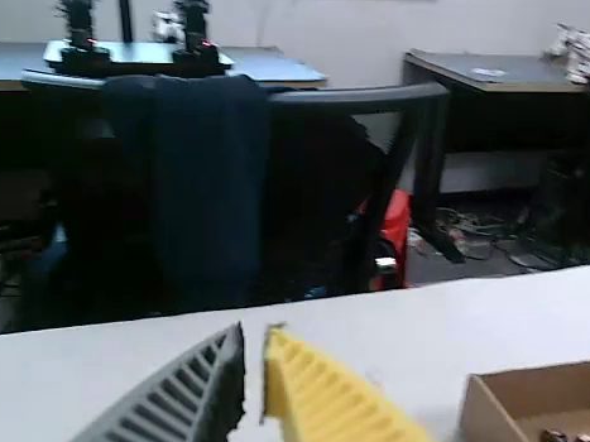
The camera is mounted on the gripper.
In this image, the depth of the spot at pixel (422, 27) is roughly 2206 mm.
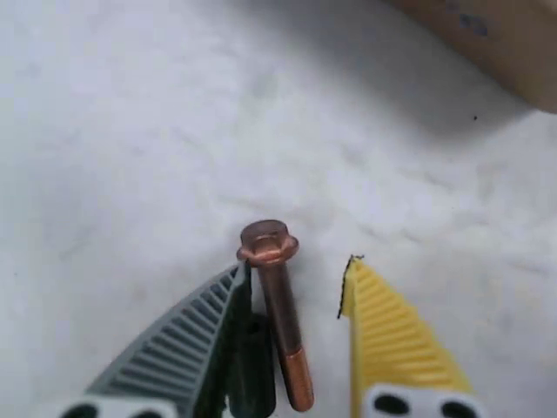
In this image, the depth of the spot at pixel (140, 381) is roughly 83 mm.
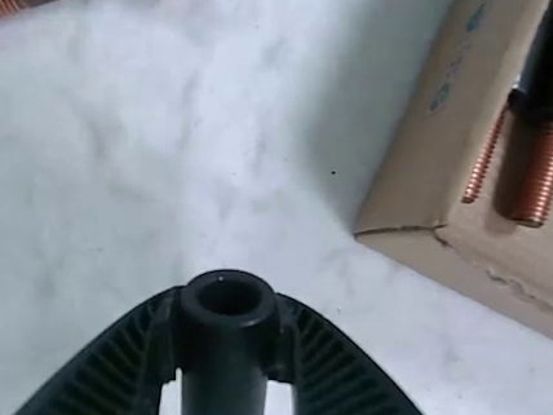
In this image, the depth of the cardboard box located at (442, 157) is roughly 126 mm.
